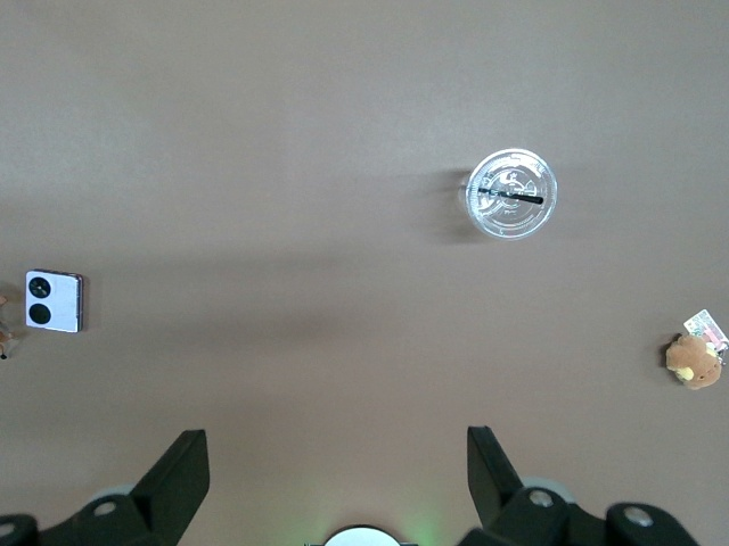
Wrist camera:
What depth does the camera see the phone at 54,300 at? Round it.
25 inches
For this image, determine the depth of the surface at 295,518. Round it.
29 inches
How far apart, point to point, are the phone at 54,300 and the surface at 580,104? Round it.
31 inches
